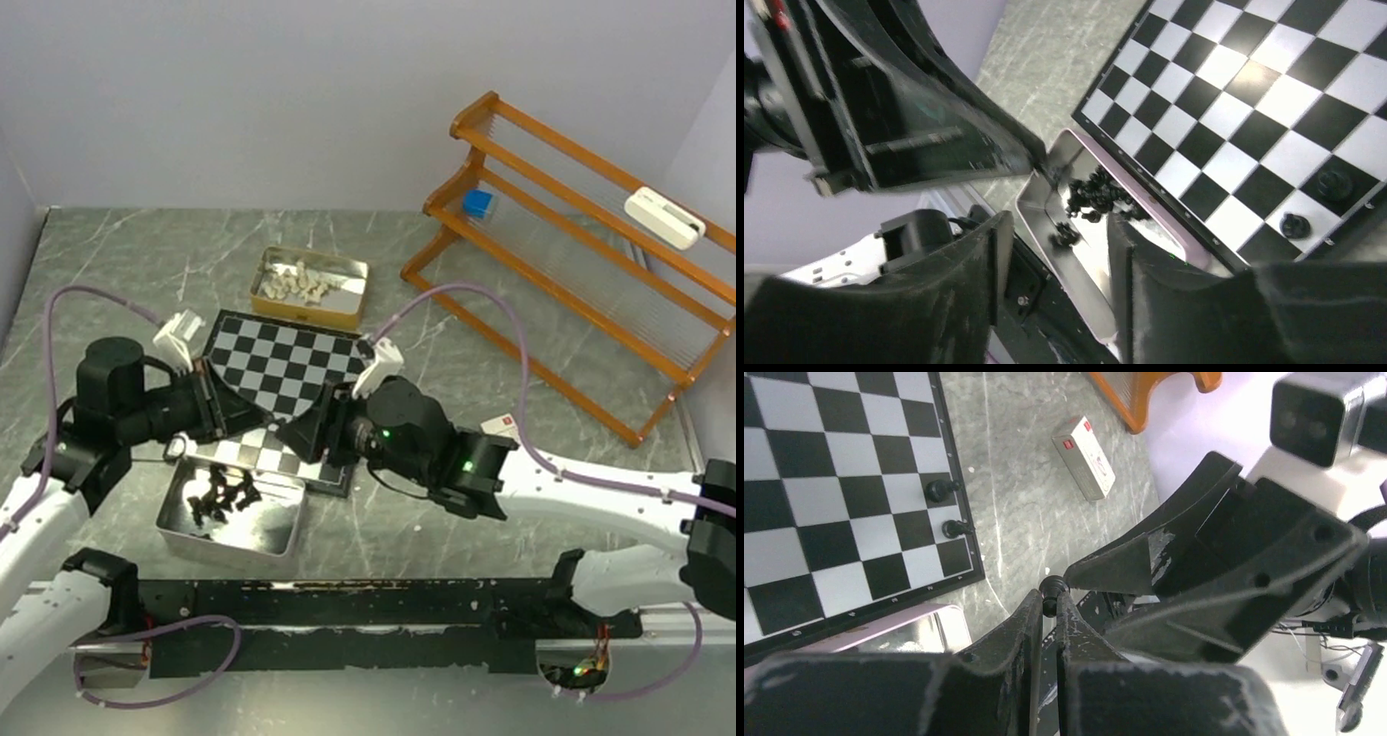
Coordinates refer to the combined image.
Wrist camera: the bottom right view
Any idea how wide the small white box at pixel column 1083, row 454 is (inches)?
The small white box at pixel column 1083, row 454 measures 2.3 in across.
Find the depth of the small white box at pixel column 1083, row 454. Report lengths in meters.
From the viewpoint of this photo, the small white box at pixel column 1083, row 454 is 0.458 m away.
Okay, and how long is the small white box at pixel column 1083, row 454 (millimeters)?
Physically, the small white box at pixel column 1083, row 454 is about 121 mm in length.
